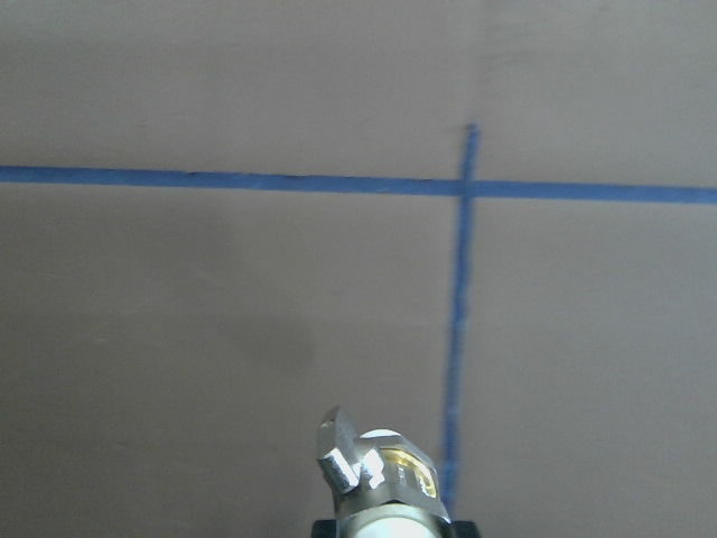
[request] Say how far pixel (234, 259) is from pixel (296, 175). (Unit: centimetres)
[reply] ~6.2 centimeters.
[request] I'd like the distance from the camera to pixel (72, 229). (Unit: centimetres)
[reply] ~31.2 centimeters.
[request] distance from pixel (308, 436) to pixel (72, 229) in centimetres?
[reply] ~18.8 centimeters.
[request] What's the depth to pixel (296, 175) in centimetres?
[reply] ~31.2 centimeters.
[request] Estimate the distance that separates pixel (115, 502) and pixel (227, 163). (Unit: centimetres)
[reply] ~21.4 centimeters.
